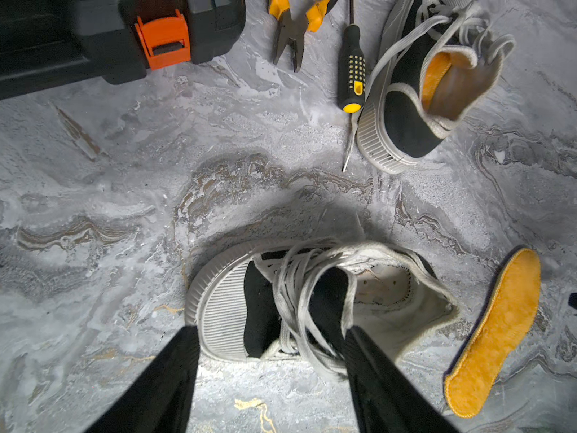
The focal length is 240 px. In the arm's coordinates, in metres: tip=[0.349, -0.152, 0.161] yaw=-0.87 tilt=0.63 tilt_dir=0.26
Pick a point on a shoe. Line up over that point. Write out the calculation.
Shoe: pixel (277, 296)
Spot straight below the gripper: (234, 283)
Error right in the picture ≈ 0.027 m
Error up in the picture ≈ -0.005 m
Picture right, in the arm's axes = (cos(yaw), sin(yaw)) = (cos(-0.87), sin(-0.87)) = (0.645, -0.764)
Picture up, in the arm's axes = (-sin(yaw), cos(yaw)) = (0.764, 0.645)
Move = error right * picture right + error up * picture up = 0.027 * (0.645, -0.764) + (-0.005) * (0.764, 0.645) = (0.014, -0.024) m
Target = tip + move = (0.349, -0.152) + (0.014, -0.024) = (0.363, -0.176) m
Length of the move = sqrt(0.014^2 + (-0.024)^2) = 0.028 m
Lined up before moving (within 0.02 m)? 0.028 >= 0.02, so no
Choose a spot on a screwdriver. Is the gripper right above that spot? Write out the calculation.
Screwdriver: pixel (351, 59)
Spot straight below the gripper: (234, 283)
Error right in the picture ≈ 0.127 m
Error up in the picture ≈ 0.212 m
Picture right, in the arm's axes = (cos(yaw), sin(yaw)) = (cos(-0.87), sin(-0.87)) = (0.645, -0.764)
Picture up, in the arm's axes = (-sin(yaw), cos(yaw)) = (0.764, 0.645)
Move = error right * picture right + error up * picture up = 0.127 * (0.645, -0.764) + 0.212 * (0.764, 0.645) = (0.244, 0.040) m
Target = tip + move = (0.349, -0.152) + (0.244, 0.040) = (0.593, -0.112) m
Length of the move = sqrt(0.244^2 + 0.040^2) = 0.247 m
Lined up (within 0.02 m)? 0.247 >= 0.02, so no
